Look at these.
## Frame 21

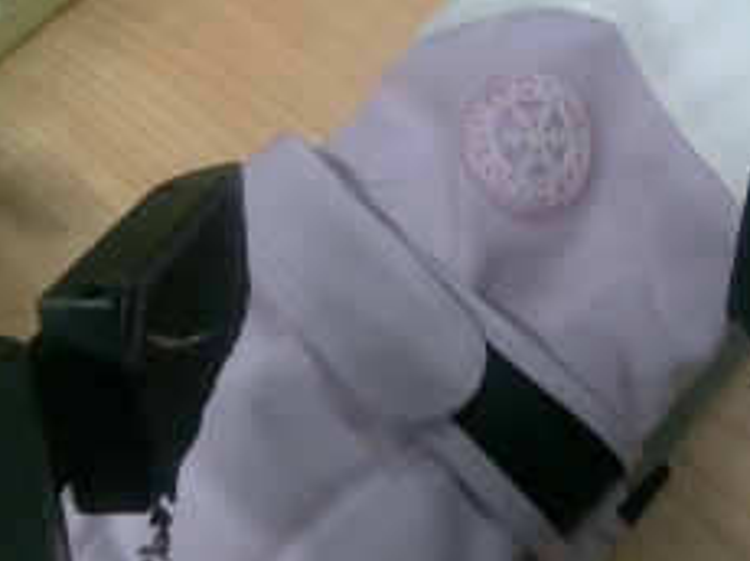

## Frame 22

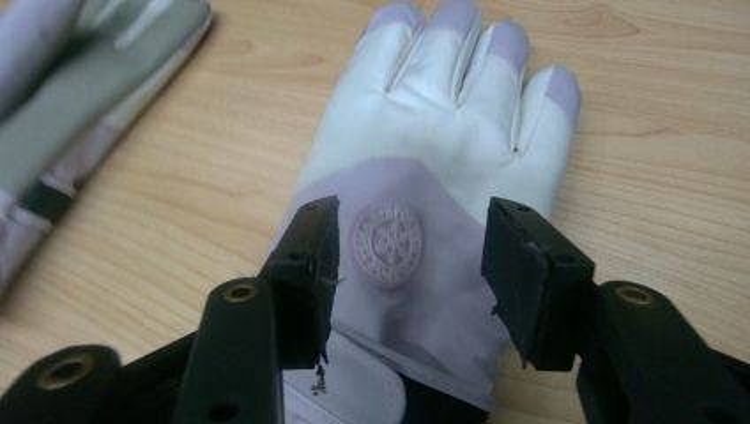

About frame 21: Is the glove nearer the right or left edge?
right
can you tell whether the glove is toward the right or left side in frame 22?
left
